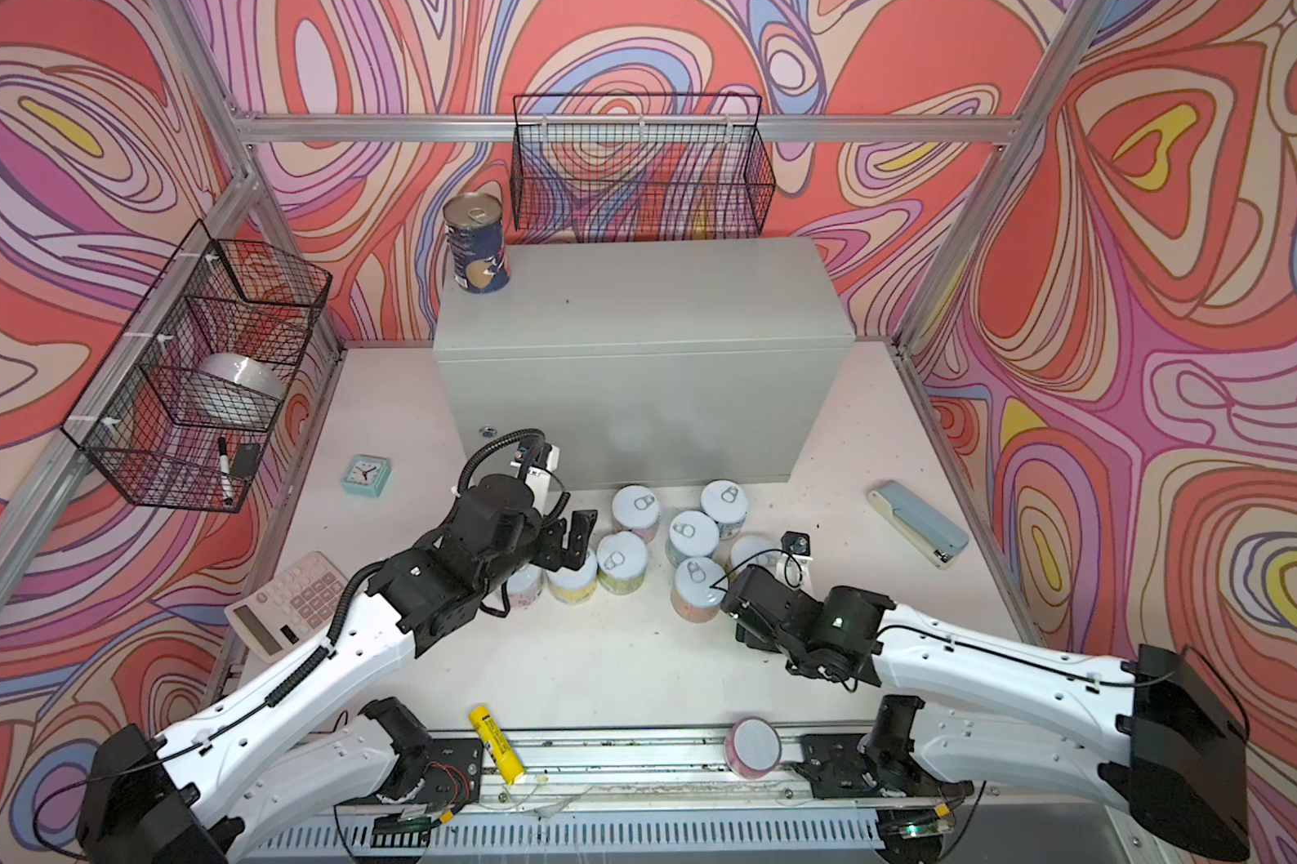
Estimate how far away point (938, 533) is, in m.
0.90
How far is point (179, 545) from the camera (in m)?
0.81
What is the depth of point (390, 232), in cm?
107.4
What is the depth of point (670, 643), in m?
0.86
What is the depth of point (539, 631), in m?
0.88
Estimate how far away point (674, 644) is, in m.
0.86
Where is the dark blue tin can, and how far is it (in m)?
(474, 220), 0.734 m
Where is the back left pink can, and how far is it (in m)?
(635, 508), 0.929 m
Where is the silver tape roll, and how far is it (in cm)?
(238, 388), 71.3 cm
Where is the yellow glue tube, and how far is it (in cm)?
(510, 768), 73.9 cm
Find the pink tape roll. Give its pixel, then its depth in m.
(753, 745), 0.728 m
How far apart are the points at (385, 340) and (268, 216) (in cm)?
33.7
